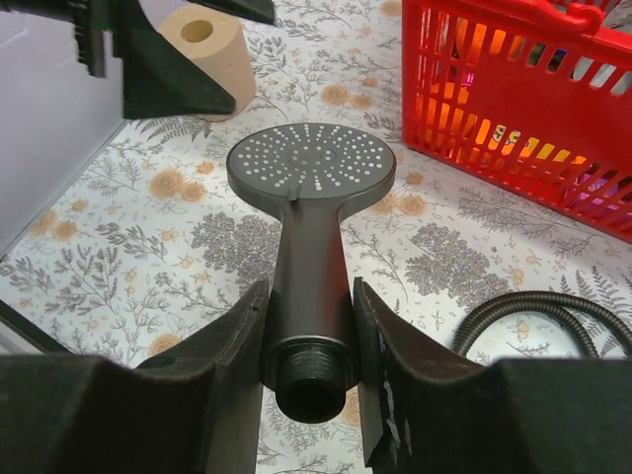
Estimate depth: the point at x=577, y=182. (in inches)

16.4 in

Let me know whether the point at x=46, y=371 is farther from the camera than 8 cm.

no

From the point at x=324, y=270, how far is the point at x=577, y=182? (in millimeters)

391 mm

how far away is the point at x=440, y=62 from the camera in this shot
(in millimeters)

358 mm

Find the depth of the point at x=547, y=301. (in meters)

0.402 m

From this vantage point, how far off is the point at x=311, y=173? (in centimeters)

25.6 cm

